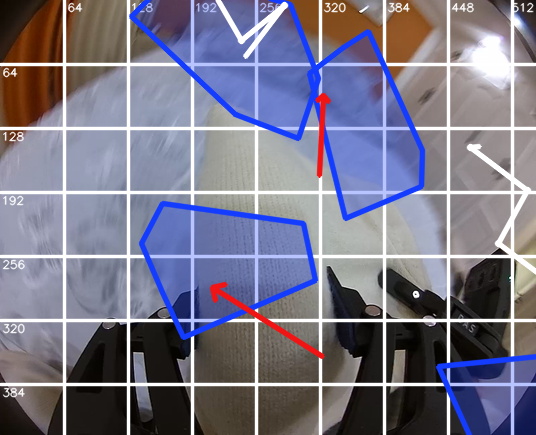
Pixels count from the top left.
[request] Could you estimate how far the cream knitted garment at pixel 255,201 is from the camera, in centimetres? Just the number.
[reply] 10
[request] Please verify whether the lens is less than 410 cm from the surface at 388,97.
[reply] yes
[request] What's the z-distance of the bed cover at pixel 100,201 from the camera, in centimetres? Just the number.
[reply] 22
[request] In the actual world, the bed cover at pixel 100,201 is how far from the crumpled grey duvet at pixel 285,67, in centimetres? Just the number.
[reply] 118
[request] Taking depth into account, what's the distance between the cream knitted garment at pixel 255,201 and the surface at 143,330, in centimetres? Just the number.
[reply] 8
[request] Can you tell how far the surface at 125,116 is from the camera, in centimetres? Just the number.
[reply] 33
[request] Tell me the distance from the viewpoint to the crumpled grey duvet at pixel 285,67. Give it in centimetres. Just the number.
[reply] 96
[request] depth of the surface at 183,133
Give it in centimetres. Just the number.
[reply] 37
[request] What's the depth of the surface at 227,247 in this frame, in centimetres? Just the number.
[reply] 9
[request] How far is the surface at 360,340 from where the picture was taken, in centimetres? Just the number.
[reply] 6
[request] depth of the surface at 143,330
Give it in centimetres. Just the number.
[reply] 6
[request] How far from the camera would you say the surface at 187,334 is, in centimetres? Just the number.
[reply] 7
